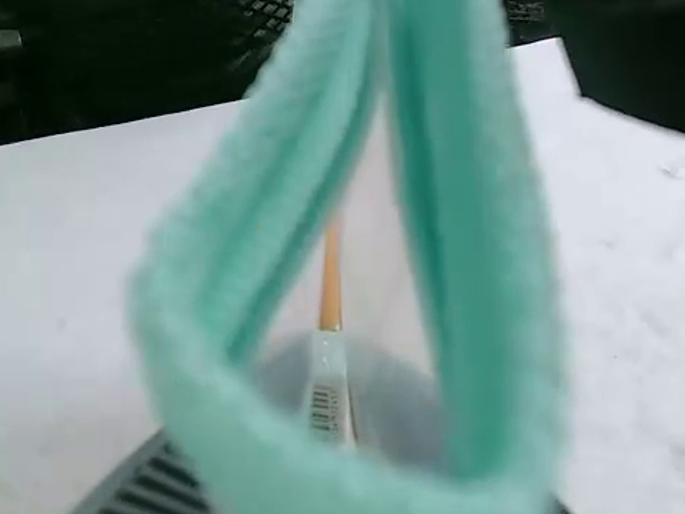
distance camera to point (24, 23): 616 mm.
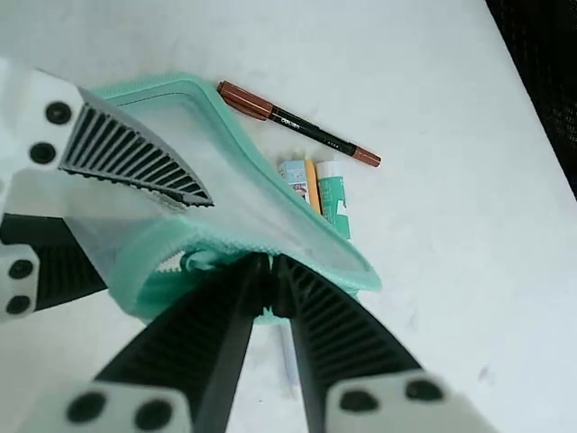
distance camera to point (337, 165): 277 mm.
